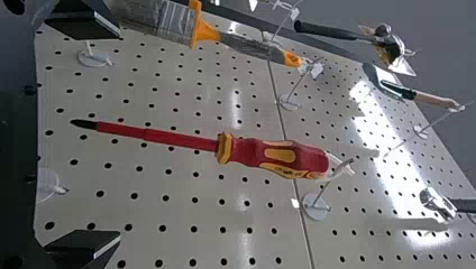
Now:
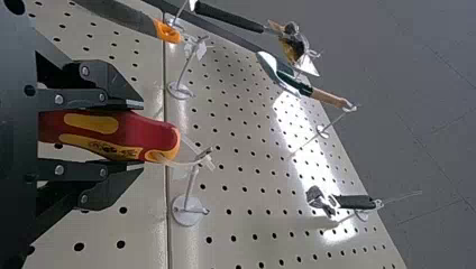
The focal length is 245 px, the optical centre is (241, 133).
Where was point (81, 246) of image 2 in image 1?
[250, 229]
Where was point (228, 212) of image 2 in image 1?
[346, 209]
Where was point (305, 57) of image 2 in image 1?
[400, 58]
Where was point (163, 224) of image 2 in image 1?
[299, 218]
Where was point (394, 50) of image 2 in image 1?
out of view
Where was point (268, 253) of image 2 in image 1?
[386, 248]
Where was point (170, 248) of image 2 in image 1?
[307, 236]
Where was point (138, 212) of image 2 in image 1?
[280, 207]
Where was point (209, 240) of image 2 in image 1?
[335, 232]
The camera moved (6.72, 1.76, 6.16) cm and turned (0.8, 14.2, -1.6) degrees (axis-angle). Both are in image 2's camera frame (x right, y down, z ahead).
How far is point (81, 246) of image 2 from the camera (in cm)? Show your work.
Same point in image 1: (250, 229)
Lens distortion: small
Corrected for the turn = (250, 229) rotated by (-0.8, -14.2, 1.6) degrees = (186, 235)
Shift in x = 186 - 81 = 105 px
Pixels from centre = 186 - 241 = -55 px
Depth = (focal length * move right - pixels from centre * move ahead) / shift = (245 * 6.72 - (-55) * 6.16) / 105 = (1646.4 - (-338.8)) / 105 = 1985.2 / 105 = 18.9 cm
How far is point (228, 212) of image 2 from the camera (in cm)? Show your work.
Same point in image 1: (346, 209)
Lens distortion: small
Corrected for the turn = (346, 209) rotated by (-0.8, -14.2, 1.6) degrees = (278, 209)
Shift in x = 278 - 228 = 50 px
Pixels from centre = 278 - 241 = 37 px
Depth = (focal length * move right - pixels from centre * move ahead) / shift = (245 * 6.72 - 37 * 6.16) / 50 = (1646.4 - 227.92) / 50 = 1418.48 / 50 = 28.4 cm
